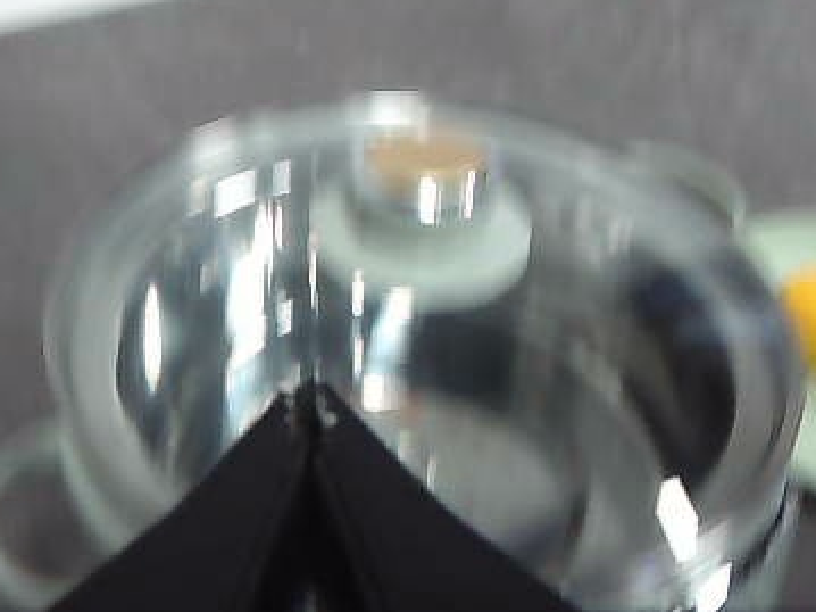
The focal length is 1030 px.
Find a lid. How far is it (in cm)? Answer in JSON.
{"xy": [587, 453], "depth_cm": 41.5}
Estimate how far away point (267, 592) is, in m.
0.09
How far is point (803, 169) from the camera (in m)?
0.62
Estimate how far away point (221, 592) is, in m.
0.08
